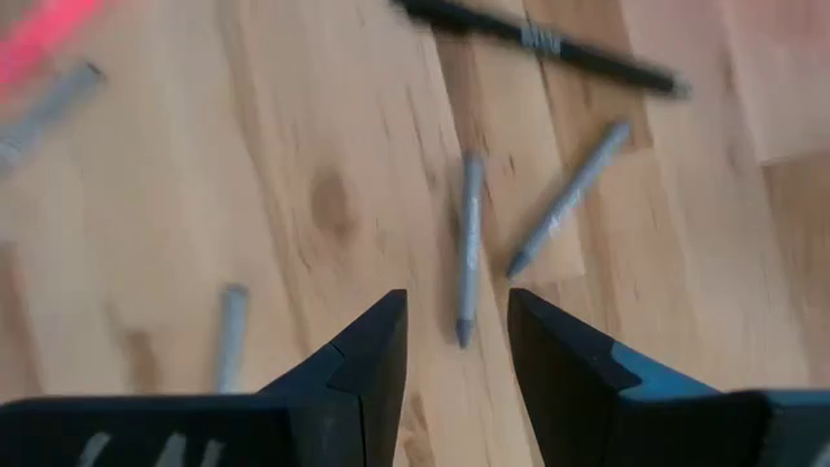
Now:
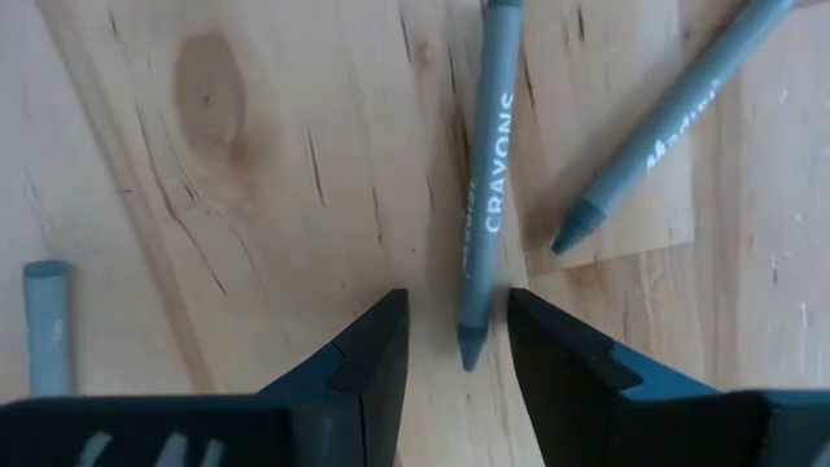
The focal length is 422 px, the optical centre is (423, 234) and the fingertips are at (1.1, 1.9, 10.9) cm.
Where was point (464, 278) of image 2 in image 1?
[459, 292]
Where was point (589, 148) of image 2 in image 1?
[521, 224]
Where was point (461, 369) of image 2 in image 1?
[459, 347]
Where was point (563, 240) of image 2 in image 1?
[511, 271]
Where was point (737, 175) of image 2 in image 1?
[603, 238]
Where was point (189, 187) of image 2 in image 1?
[314, 248]
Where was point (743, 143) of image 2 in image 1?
[604, 221]
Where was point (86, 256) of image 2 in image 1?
[253, 283]
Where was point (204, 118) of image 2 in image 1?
[324, 213]
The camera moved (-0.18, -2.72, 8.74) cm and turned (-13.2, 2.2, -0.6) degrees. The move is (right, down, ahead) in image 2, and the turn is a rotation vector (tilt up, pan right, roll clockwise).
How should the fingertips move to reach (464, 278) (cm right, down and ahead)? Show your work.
In image 1: (459, 292)
Lens distortion: small
Corrected for the turn = (459, 292) rotated by (13.2, -2.2, 0.6) degrees = (442, 195)
Parallax in y = 195 − 278 = -83 px
Pixels from centre = 195 − 234 = -39 px
Depth = (focal length × move down − pixels from centre × move ahead) ÷ parallax = (422 × (-2.72) − (-39) × 8.74) ÷ (-83) = (-1147.84 − (-340.86)) ÷ (-83) = -806.98 ÷ (-83) = 9.7 cm
Right of the camera = (x − centre x) × depth ÷ focal length = (464 − 423) × 9.7 ÷ 422 = 0.9 cm
Down from the camera = (y − centre y) × depth ÷ focal length = (278 − 234) × 9.7 ÷ 422 = 1.0 cm
From the fingertips = (right, down, depth) − fingertips = (0.9, 1.0, 9.7) − (1.1, 1.9, 10.9) = (-0.2, -0.9, -1.2) cm
Would closing now pinch that exact spot? maybe
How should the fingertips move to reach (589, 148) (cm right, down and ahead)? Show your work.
In image 1: (521, 224)
Lens distortion: small
Corrected for the turn = (521, 224) rotated by (13.2, -2.2, 0.6) degrees = (508, 126)
Parallax in x = 508 − 589 = -81 px
Pixels from centre = 508 − 423 = 85 px
Depth = (focal length × move right − pixels from centre × move ahead) ÷ parallax = (422 × (-0.18) − 85 × 8.74) ÷ (-81) = (-75.96 − 742.9) ÷ (-81) = -818.86 ÷ (-81) = 10.1 cm
Right of the camera = (x − centre x) × depth ÷ focal length = (589 − 423) × 10.1 ÷ 422 = 4.0 cm
Down from the camera = (y − centre y) × depth ÷ focal length = (148 − 234) × 10.1 ÷ 422 = -2.1 cm
From the fingertips = (right, down, depth) − fingertips = (4.0, -2.1, 10.1) − (1.1, 1.9, 10.9) = (2.9, -4.0, -0.8) cm
Would closing now pinch that exact spot? no
